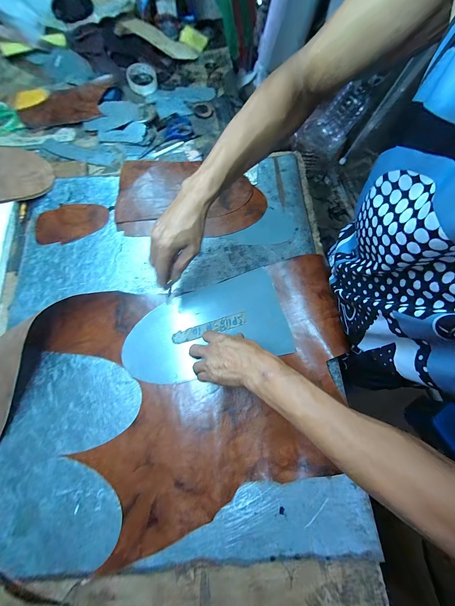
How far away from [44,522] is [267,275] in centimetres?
54.5

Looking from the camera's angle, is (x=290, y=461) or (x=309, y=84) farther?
(x=290, y=461)

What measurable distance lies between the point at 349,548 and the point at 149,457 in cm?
32.6

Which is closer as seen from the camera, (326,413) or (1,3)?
(326,413)

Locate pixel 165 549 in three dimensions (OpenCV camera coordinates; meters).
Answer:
(-0.091, 0.363, 0.344)

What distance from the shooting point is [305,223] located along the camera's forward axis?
51.6 cm

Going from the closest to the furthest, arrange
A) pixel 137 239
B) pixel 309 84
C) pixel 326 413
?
pixel 326 413, pixel 309 84, pixel 137 239

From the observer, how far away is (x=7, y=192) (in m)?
0.541

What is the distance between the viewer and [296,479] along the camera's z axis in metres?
0.370

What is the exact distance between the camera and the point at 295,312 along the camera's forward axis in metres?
0.442

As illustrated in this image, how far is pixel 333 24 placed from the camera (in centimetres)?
25.0

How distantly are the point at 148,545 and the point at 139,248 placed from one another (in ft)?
1.673

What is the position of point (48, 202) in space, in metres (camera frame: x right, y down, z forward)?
(-0.422, -0.239, 0.553)

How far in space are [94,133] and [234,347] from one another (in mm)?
711

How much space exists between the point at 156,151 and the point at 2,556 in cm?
83.3

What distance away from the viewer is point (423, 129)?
138.2 cm

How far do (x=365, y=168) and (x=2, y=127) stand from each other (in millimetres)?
1808

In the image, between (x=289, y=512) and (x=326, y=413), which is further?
(x=289, y=512)

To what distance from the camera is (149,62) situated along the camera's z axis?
0.729 metres

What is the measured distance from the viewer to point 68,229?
0.529 metres

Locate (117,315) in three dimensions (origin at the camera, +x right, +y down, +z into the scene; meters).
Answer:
(-0.216, 0.023, 0.458)

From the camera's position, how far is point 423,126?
1395 mm

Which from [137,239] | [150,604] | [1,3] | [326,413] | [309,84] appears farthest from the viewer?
[1,3]
